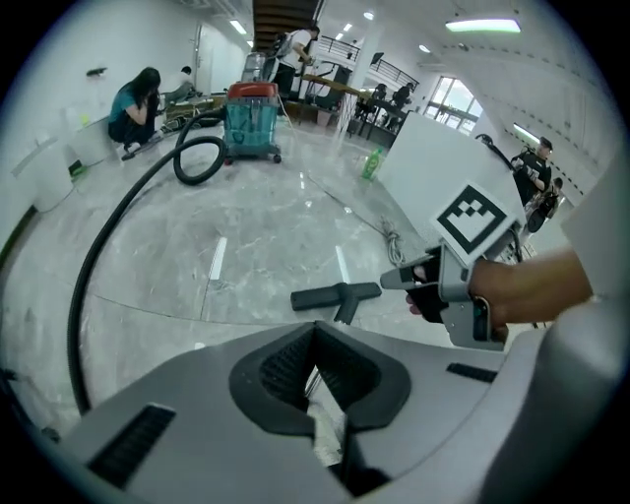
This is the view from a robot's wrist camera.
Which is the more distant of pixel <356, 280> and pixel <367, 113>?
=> Farther: pixel <367, 113>
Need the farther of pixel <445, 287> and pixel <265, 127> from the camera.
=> Pixel <265, 127> is deeper.
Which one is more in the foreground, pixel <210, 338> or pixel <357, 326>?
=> Pixel <210, 338> is closer.
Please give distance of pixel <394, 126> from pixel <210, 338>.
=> It's about 164.6 in.
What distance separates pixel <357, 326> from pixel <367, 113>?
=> ~152.9 in
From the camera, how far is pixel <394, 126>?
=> Maybe 98.6 in.
